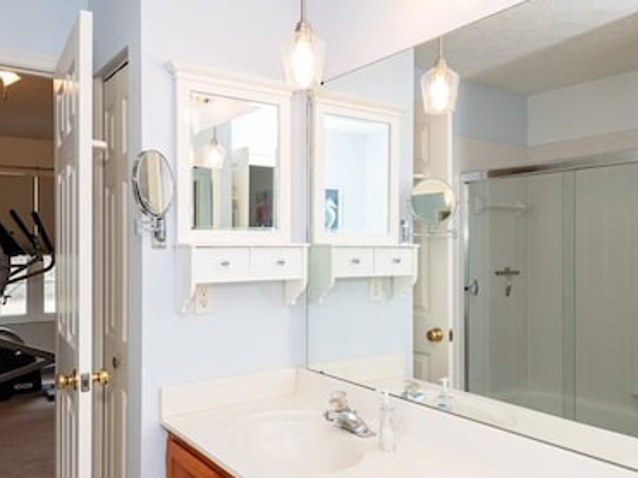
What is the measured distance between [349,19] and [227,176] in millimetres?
731

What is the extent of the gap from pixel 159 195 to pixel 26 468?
263 centimetres

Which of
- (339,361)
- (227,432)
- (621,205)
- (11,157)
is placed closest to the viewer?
(621,205)

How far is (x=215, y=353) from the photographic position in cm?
200

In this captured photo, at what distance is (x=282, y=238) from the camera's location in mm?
2093

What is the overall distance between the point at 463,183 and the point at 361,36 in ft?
2.40

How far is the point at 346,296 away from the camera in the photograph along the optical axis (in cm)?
209

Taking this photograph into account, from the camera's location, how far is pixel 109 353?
2.28m

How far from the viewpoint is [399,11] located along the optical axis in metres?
1.86

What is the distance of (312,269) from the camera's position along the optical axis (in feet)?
7.14

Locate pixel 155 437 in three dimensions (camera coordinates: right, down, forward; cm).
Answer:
(-57, 69, 187)

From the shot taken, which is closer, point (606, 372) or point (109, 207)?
point (606, 372)

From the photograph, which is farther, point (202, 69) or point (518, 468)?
point (202, 69)

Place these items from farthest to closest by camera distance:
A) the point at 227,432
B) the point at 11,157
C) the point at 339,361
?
1. the point at 11,157
2. the point at 339,361
3. the point at 227,432

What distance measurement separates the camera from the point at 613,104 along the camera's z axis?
130 cm

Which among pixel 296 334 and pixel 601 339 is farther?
pixel 296 334

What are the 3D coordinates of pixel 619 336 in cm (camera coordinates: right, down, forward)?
(69, 22, 128)

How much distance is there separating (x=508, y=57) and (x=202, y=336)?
1330 mm

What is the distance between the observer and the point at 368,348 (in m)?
1.98

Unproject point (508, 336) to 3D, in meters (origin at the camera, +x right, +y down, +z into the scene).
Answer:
(0.52, 0.27, 1.53)

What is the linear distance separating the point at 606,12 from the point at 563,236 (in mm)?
527

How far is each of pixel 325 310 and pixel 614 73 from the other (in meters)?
1.26

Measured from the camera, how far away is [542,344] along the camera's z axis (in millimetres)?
1442
